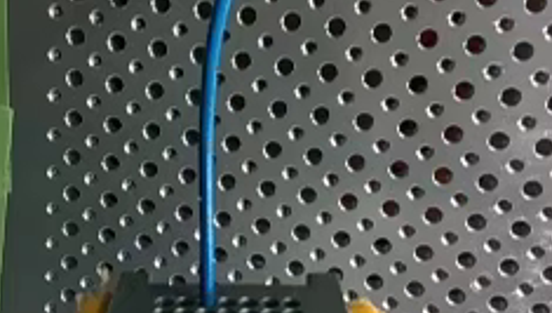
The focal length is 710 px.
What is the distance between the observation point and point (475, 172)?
33.7 cm

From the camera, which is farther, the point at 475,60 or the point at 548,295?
the point at 548,295

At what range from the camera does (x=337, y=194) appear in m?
0.35

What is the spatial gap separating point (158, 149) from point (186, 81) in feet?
0.12

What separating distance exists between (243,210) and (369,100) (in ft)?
0.27

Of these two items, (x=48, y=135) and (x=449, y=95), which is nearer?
(x=449, y=95)

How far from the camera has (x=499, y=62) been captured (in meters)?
0.32

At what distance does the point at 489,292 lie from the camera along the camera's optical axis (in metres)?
0.35

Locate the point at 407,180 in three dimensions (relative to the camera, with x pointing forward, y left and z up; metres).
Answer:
(0.341, -0.062, -0.011)

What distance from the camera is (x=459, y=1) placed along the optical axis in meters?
0.32

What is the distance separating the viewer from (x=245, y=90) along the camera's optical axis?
335 millimetres

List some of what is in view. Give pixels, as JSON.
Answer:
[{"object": "slack blue cable", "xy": [210, 102]}]

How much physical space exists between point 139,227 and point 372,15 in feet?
0.50

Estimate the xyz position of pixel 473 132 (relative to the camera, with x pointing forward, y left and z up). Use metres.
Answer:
(0.332, -0.089, 0.010)

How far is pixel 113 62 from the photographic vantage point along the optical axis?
1.105 ft

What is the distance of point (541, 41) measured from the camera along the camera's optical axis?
0.32 metres

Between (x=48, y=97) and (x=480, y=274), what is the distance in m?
0.23
